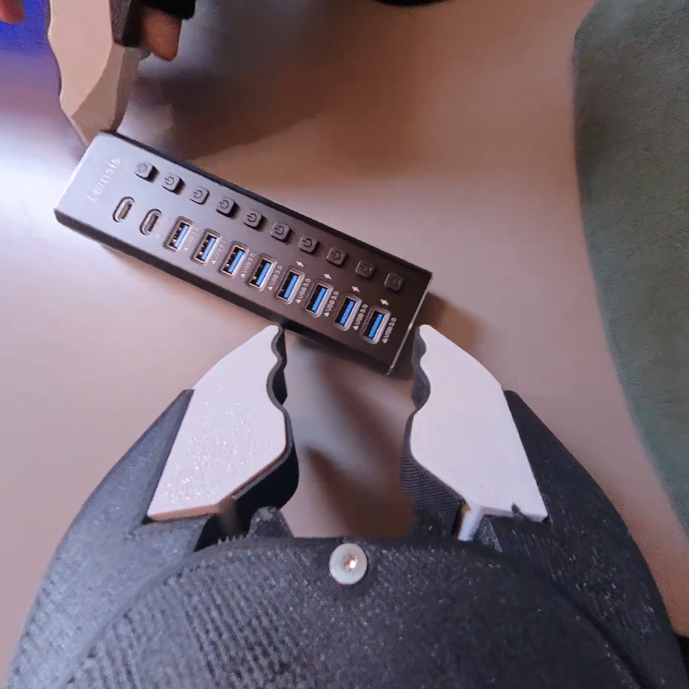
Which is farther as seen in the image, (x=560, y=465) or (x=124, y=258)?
(x=124, y=258)

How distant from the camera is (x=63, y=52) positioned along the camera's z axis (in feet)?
0.42

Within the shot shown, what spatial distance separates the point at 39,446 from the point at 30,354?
0.149 feet

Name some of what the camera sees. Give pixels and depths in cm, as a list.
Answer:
- black hub [244, 255]: 14.2 cm
- counter [78, 360]: 15.9 cm

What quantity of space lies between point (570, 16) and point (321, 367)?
0.797 ft

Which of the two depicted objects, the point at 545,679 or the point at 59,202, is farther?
the point at 59,202

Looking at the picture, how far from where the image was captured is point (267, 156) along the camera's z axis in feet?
0.56

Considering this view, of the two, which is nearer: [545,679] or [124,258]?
[545,679]

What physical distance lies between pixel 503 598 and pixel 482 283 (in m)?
0.14

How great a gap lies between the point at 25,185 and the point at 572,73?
0.30 meters

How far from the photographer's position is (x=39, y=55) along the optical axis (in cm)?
18.2

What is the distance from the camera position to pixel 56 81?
7.06 inches

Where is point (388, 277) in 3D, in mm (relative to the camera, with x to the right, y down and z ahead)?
(20, -29, 137)

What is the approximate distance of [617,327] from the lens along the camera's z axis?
0.15m

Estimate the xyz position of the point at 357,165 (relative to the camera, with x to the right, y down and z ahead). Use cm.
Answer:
(0.7, -9.6, 17.0)

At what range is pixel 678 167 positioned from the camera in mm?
125

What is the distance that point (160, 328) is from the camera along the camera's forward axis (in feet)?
0.53

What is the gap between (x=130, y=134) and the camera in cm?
17.4
